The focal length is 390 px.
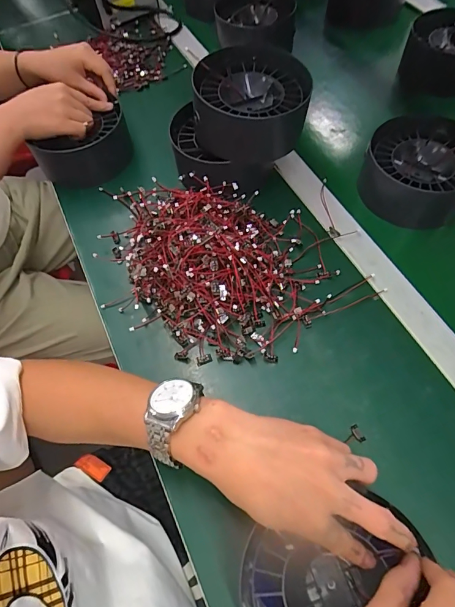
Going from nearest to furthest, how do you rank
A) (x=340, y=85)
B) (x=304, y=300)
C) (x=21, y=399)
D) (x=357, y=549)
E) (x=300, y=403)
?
(x=357, y=549) < (x=21, y=399) < (x=300, y=403) < (x=304, y=300) < (x=340, y=85)

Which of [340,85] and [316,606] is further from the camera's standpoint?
[340,85]

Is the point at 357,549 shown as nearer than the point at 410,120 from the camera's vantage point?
Yes

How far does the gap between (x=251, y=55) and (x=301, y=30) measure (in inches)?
14.48

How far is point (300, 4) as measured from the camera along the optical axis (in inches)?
31.53

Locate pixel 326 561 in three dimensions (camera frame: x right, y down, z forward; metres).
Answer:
(0.077, 0.202, 0.306)

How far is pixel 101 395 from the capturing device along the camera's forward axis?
1.057 ft

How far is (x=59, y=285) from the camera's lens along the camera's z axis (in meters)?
0.770

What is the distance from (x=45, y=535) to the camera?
0.305m

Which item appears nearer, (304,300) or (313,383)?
(313,383)

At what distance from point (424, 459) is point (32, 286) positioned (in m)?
0.654

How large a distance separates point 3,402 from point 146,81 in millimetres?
638

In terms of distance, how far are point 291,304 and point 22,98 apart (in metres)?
0.448

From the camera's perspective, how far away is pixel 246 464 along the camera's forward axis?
0.265m

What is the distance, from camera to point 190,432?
0.281 meters

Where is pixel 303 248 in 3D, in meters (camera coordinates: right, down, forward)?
(0.095, -0.068, 0.489)

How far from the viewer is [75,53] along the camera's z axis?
0.558m

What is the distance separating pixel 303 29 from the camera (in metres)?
0.782

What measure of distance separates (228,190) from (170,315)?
190 mm

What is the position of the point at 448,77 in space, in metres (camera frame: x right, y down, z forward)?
(0.348, -0.356, 0.623)

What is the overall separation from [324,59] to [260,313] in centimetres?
61.1

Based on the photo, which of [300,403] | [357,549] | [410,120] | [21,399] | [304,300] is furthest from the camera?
[410,120]

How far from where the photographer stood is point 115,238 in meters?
0.501
